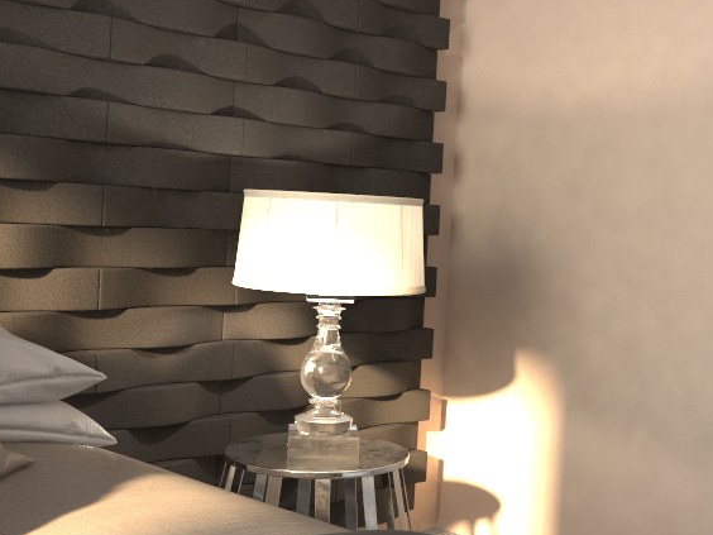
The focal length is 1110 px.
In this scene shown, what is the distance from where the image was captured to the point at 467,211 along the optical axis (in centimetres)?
371

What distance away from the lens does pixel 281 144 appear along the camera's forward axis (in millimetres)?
3149

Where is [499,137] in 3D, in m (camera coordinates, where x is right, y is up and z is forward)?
(0.47, 0.43, 3.60)

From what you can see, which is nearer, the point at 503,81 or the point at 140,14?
the point at 140,14

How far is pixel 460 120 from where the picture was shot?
3.73m

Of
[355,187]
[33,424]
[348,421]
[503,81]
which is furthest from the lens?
[503,81]

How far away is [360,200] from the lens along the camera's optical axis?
2.54 meters

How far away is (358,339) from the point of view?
3384 mm

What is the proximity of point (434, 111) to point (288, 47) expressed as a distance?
25.7 inches

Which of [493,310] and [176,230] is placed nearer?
[176,230]

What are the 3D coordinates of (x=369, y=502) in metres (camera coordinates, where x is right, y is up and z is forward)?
(0.03, -0.54, 2.61)

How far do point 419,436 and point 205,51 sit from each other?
1492 millimetres

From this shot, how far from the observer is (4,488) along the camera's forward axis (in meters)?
1.79

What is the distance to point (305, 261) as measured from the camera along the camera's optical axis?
8.33 ft

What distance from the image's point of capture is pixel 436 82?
3.53 metres

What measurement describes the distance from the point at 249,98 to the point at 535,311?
44.3 inches

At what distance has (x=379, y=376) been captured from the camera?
3442 mm

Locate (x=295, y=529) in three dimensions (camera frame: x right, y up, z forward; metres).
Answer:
(-0.09, -0.38, 1.66)

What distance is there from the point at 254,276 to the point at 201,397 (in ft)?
1.82

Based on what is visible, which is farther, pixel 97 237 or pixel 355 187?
pixel 355 187

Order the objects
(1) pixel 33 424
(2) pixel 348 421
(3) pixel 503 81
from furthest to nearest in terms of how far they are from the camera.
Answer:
(3) pixel 503 81
(2) pixel 348 421
(1) pixel 33 424

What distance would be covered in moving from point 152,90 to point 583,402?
5.11 feet

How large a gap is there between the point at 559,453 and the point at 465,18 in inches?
57.8
